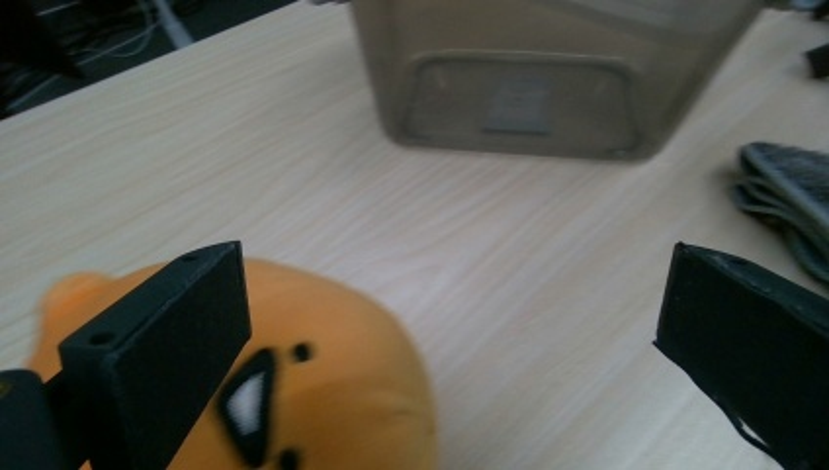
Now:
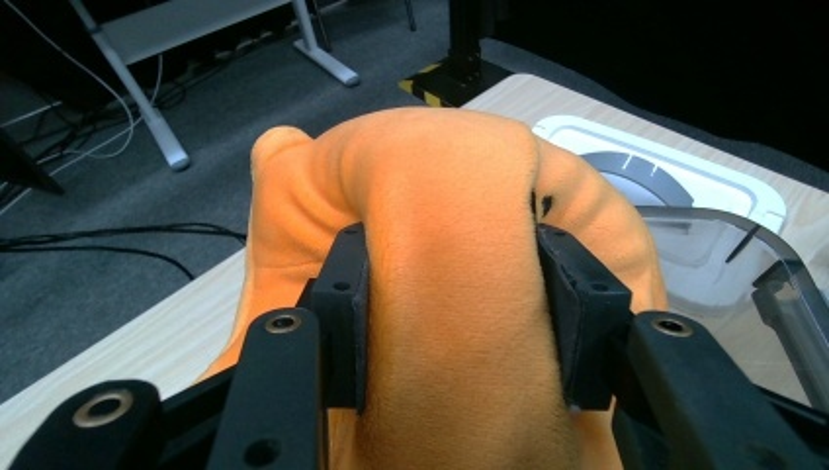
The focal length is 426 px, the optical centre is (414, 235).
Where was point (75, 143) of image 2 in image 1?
[93, 43]
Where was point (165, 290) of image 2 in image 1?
hidden
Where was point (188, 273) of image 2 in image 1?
hidden
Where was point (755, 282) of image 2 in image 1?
out of view
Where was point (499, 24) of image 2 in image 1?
out of view
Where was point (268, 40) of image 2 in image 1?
out of view
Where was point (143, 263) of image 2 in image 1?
hidden
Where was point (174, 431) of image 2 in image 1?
on the gripper
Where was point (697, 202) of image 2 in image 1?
out of view
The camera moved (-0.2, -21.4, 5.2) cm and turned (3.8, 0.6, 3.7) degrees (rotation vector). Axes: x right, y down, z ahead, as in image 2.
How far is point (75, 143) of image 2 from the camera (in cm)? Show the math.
In image 1: (93, 43)
Lens distortion: small
Corrected for the turn = (93, 43) rotated by (-3.8, -0.6, -3.7) degrees = (84, 95)
Disparity in y = 95 - 143 = -48 px
Pixels from centre = 95 - 235 = -140 px
Depth = (focal length * move down - pixels from centre * move ahead) / disparity = (426 * (-21.4) - (-140) * 5.2) / (-48) = (-9116.4 - (-728)) / (-48) = -8388.4 / (-48) = 174.8 cm
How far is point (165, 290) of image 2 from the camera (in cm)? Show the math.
In image 1: hidden, so can't triangulate
Depth by eye: about 120.4 cm
